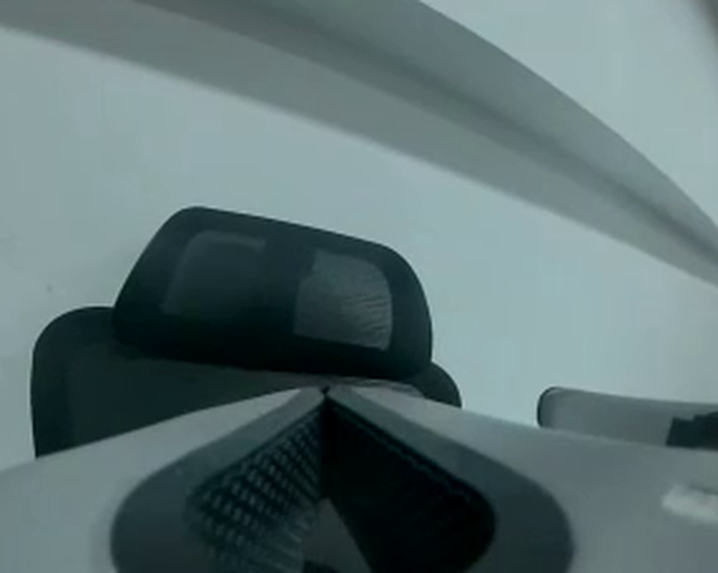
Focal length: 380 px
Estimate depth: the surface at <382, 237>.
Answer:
61.3 cm.
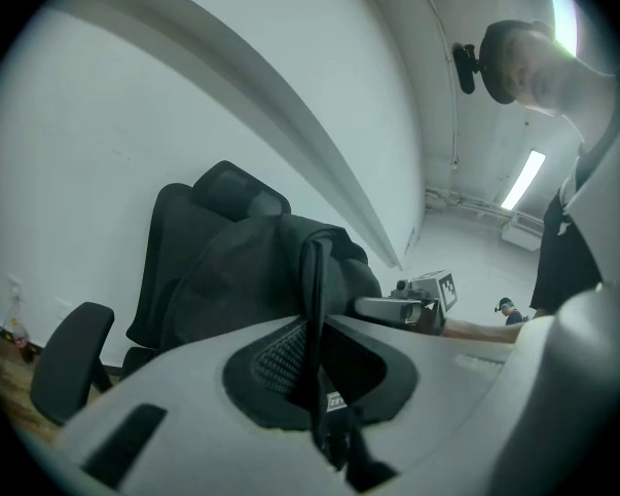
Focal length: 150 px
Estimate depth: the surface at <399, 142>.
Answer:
117.2 cm.
